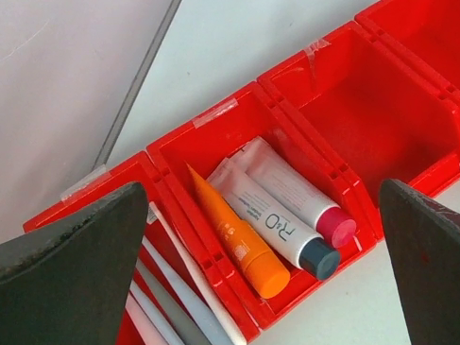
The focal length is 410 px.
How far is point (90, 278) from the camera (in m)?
0.10
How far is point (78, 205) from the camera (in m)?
0.35
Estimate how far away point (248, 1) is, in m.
0.56
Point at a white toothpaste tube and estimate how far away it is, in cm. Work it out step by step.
Location: (294, 239)
Endpoints: (261, 236), (285, 208)
Size in the image = √((285 - 261)² + (236 - 208)²) = 37 px
Real size ≈ 3.0 cm
Depth = focal length × real size / size in the image = 410 × 3.0 / 37 = 33.2 cm
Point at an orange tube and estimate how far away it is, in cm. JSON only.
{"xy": [261, 266], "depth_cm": 30.9}
